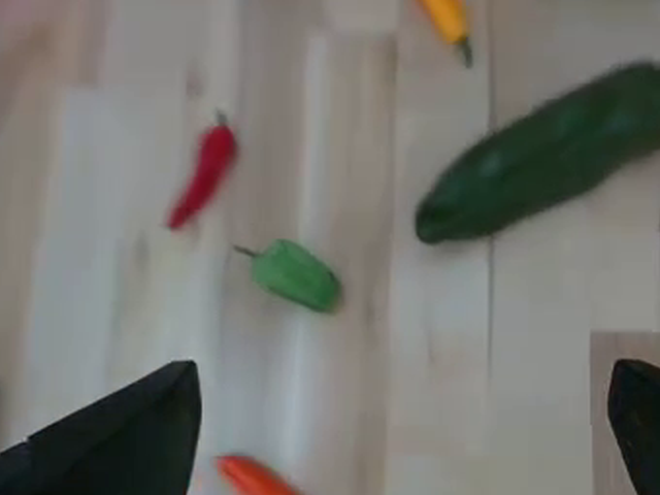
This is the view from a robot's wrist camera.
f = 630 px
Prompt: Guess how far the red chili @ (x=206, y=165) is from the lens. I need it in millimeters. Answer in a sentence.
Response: In camera coordinates, the red chili @ (x=206, y=165) has a depth of 301 mm.

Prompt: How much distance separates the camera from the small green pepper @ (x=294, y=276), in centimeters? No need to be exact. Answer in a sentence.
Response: In this image, the depth of the small green pepper @ (x=294, y=276) is roughly 27 cm.

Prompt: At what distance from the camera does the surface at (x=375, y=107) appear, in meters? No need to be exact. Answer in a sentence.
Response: The z-distance from the camera to the surface at (x=375, y=107) is 0.31 m.

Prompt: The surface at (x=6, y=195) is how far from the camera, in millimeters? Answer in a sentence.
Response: The surface at (x=6, y=195) has a depth from the camera of 322 mm.

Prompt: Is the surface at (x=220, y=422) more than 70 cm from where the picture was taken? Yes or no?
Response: no

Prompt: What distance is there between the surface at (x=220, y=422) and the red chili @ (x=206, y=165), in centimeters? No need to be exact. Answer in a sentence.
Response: Going straight from the surface at (x=220, y=422) to the red chili @ (x=206, y=165) covers 12 cm.

